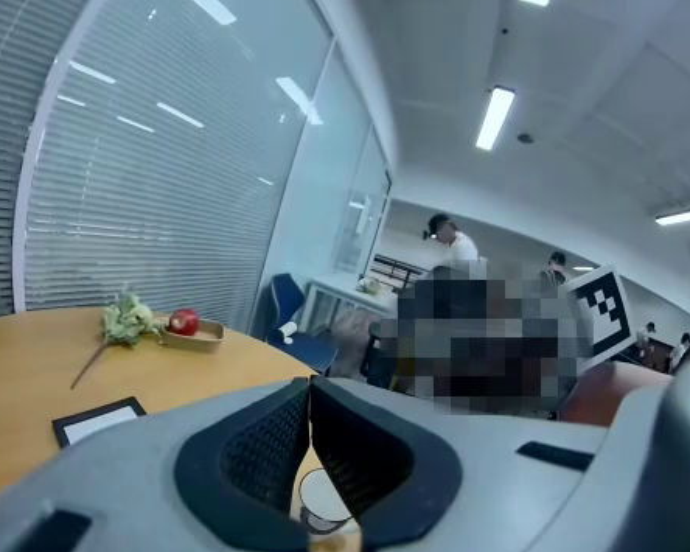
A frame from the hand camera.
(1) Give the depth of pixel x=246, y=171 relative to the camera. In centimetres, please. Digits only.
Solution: 92
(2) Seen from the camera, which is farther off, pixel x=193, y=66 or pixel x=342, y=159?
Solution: pixel x=342, y=159
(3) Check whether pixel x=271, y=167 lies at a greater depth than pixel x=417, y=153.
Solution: Nope
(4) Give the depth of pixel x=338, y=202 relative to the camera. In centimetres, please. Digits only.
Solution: 203
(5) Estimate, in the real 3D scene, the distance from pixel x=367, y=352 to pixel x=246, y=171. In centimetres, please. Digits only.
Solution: 124
